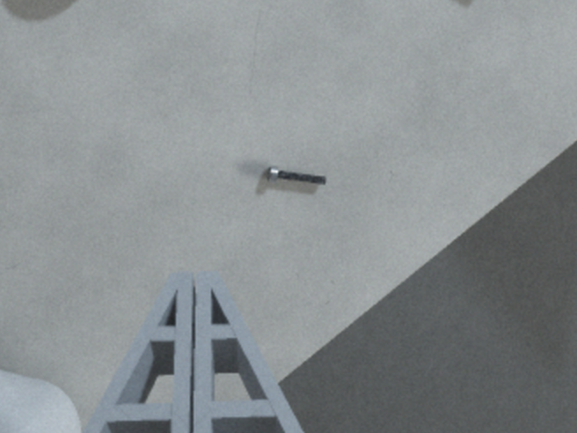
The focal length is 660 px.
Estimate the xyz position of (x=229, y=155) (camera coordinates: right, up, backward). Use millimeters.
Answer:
(-27, 27, -296)

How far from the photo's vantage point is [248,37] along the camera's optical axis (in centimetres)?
28.2

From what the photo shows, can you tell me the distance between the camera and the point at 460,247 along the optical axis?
1175mm

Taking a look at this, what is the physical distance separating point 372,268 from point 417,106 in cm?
8.1

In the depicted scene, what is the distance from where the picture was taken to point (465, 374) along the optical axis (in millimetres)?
1266

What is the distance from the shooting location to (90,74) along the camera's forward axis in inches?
10.68

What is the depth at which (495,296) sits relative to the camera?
1225 millimetres

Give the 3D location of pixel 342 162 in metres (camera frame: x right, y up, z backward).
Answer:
(0.025, 0.025, -0.310)

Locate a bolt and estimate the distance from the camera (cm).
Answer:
[294,176], 30.1 cm

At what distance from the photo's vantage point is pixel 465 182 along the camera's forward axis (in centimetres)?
32.7

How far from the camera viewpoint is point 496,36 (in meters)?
0.308

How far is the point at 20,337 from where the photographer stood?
0.300 m
